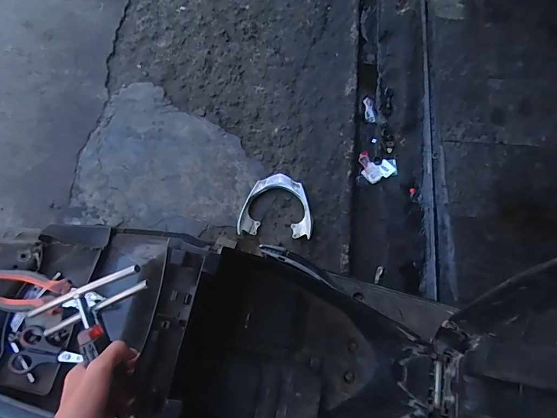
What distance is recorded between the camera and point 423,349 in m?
0.553

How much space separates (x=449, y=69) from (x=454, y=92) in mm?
108

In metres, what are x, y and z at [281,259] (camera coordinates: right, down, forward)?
(0.006, 0.106, 0.738)

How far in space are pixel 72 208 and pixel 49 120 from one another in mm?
430

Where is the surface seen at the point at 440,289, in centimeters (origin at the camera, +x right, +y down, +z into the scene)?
(54.8, 27.1, 118.5)

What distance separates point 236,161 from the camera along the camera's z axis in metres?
1.382

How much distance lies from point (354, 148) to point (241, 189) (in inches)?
18.25

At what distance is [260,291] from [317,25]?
1365 mm

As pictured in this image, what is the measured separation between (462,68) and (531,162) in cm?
46.2

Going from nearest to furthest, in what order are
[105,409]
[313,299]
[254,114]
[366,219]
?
1. [105,409]
2. [313,299]
3. [366,219]
4. [254,114]

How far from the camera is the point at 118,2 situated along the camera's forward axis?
168.2cm

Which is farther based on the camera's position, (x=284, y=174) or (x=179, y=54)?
(x=179, y=54)

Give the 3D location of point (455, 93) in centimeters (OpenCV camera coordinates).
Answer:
(70.5, -46.0, 139.8)

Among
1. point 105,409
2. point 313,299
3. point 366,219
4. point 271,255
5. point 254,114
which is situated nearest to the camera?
point 105,409

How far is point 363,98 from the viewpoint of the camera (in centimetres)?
145.4

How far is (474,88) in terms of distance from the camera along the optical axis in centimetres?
139.2

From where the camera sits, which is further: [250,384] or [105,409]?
[250,384]

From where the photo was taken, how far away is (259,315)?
613 millimetres

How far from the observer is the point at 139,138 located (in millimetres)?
1401

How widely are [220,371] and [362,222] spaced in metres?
0.850

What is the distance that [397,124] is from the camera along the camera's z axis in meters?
1.412

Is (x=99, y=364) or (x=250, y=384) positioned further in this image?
(x=250, y=384)

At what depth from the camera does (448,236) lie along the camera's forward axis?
122.9 centimetres
